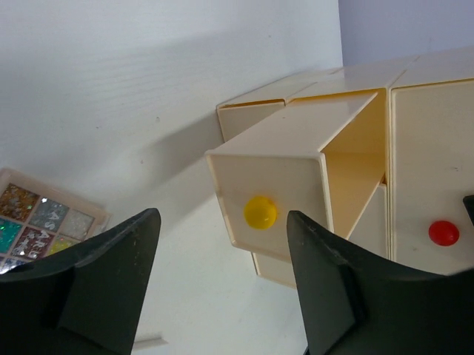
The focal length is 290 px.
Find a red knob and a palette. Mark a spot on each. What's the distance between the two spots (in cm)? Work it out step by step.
Red knob: pixel (444, 232), depth: about 21.6 cm
Palette: pixel (41, 221), depth: about 17.4 cm
Gap across the image: about 27.7 cm
Depth gap = 21.6 - 17.4 = 4.2 cm
Total distance = sqrt(gap across the image^2 + depth gap^2) = sqrt(27.7^2 + 4.2^2) = 28.0 cm
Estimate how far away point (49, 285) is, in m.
0.062
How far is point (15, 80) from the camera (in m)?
0.162
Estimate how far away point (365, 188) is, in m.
0.232
